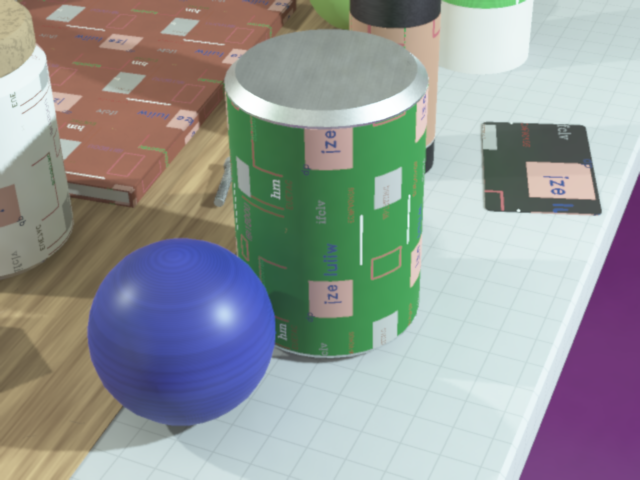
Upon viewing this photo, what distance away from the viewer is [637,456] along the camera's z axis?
4.804 feet

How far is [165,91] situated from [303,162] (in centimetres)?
24.3

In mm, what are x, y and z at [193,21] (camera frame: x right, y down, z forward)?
(-77, -134, 685)

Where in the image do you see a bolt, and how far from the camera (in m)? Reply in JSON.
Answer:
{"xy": [224, 184], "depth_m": 0.535}

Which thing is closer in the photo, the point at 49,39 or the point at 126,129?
the point at 126,129

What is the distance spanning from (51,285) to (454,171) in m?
0.203

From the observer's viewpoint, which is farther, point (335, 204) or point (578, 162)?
point (578, 162)

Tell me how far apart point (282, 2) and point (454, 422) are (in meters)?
0.375

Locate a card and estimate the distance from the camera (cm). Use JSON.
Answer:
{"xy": [539, 169], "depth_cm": 55.3}

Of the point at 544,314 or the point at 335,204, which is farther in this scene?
the point at 544,314

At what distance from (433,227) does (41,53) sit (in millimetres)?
189

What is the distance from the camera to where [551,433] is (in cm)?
150.2

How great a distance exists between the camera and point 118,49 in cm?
65.3

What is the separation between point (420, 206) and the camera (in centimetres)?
42.4

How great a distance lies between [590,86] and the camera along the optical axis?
627 millimetres

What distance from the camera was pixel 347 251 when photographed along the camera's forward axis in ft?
1.332

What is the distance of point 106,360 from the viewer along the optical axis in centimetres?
37.9

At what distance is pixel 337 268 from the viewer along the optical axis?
41.0 cm

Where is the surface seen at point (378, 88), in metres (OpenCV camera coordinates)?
(0.020, -0.053, 0.390)
